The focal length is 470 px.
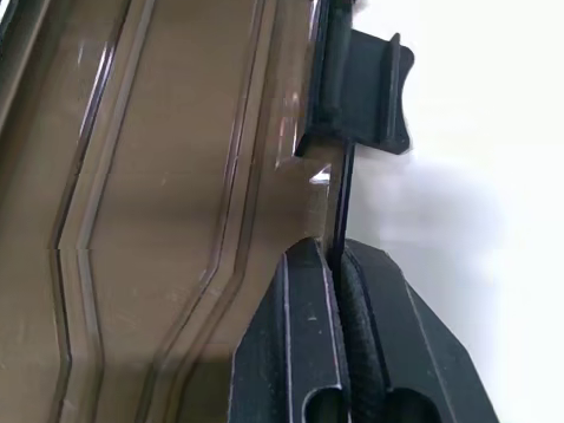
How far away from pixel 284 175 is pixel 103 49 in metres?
0.058

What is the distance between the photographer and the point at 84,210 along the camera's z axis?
10.2 centimetres

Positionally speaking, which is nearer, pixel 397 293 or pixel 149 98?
pixel 397 293

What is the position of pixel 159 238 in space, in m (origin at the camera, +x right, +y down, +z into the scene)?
(-0.027, 0.006, 0.102)

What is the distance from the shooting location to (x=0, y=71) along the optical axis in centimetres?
11.2

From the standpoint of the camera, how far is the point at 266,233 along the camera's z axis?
0.106 meters

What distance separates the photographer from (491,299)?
119mm

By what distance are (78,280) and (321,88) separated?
6.9 cm

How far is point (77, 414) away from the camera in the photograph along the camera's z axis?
0.284 feet

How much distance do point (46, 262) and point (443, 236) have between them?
9.6cm

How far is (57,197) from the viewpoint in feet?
0.337

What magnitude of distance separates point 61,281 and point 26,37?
0.216 feet

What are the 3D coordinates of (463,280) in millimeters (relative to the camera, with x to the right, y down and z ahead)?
(46, 18, 119)

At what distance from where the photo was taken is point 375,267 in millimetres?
77

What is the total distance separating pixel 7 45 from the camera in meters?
0.115

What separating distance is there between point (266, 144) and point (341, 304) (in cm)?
5.1

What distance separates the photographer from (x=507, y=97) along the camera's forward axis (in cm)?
14.7

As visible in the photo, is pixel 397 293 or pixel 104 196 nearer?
pixel 397 293

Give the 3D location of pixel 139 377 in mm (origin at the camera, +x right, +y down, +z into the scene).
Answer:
(-28, 33, 90)

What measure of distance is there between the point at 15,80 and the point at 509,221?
0.134 metres

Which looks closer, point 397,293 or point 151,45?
point 397,293
